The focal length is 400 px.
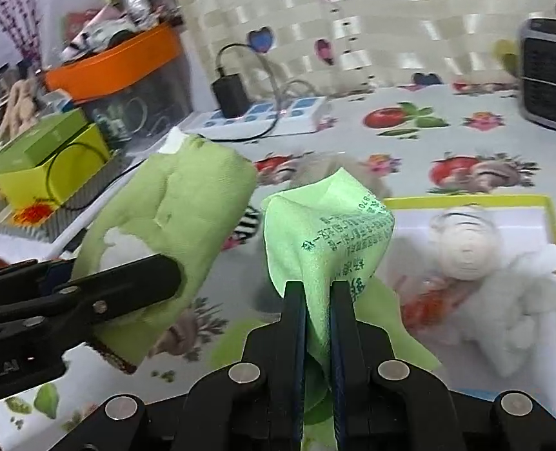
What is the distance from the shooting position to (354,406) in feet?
0.24

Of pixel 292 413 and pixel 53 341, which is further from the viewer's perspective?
pixel 53 341

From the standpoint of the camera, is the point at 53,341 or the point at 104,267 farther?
the point at 104,267

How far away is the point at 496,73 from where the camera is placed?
51.0 centimetres

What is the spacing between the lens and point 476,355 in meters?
0.23

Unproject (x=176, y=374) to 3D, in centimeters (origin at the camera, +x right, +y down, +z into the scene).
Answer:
(-8.5, 12.4, 30.6)

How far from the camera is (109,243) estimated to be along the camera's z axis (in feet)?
0.54

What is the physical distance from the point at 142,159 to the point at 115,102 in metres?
0.14

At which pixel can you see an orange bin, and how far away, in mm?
[115, 62], 618 mm

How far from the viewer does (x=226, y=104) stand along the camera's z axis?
0.63 m

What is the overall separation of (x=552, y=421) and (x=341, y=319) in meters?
0.06

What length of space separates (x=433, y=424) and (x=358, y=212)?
0.274 ft

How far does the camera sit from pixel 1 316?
10.6 cm

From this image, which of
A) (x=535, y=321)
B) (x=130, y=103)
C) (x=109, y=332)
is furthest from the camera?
(x=130, y=103)

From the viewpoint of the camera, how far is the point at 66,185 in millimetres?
619

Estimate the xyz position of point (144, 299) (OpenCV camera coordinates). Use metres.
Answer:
(-0.052, 0.029, 0.148)

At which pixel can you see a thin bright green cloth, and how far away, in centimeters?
[327, 232], 12.3 centimeters

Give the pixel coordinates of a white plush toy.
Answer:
[495, 284]

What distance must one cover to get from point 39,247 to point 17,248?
0.272 feet

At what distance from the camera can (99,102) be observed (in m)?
0.72
